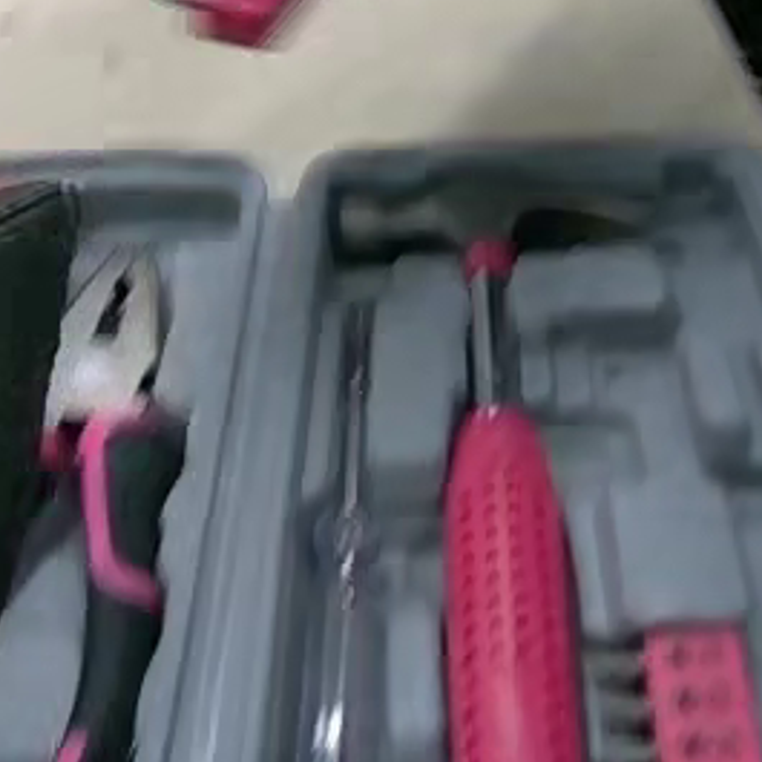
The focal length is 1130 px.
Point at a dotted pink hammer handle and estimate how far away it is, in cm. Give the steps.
Pixel: (513, 631)
Edge pixels: (450, 664), (576, 652)
Apparent size = √((576 - 450)² + (664 - 652)²) = 127 px
True size ≈ 2.1 cm
Distance = focal length · true size / apparent size = 1130 · 2.1 / 127 = 18.7 cm
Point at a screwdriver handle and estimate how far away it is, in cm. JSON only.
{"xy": [127, 452], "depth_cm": 21.9}
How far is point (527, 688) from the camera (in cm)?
17.9
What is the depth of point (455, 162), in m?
0.276
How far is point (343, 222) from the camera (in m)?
0.274
